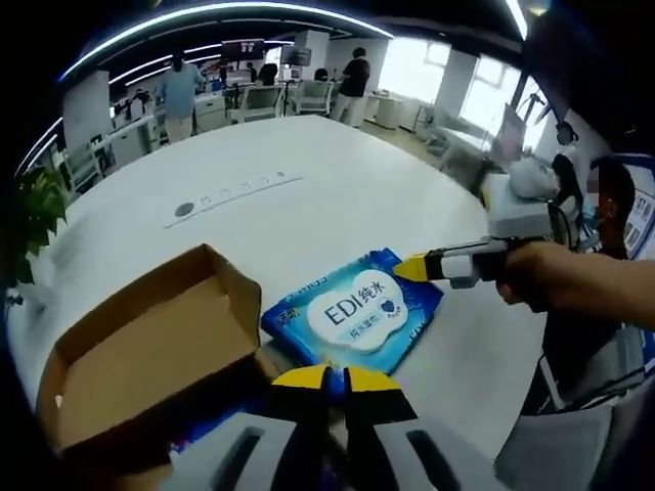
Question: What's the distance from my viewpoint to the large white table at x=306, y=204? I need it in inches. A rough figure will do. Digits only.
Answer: 14

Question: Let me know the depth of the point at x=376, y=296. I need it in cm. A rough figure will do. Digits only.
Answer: 22

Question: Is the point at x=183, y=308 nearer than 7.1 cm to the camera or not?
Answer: no

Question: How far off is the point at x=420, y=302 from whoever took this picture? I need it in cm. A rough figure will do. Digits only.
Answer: 22

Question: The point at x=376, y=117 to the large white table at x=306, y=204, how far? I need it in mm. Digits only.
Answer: 4501

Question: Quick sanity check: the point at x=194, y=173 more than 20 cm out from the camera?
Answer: yes

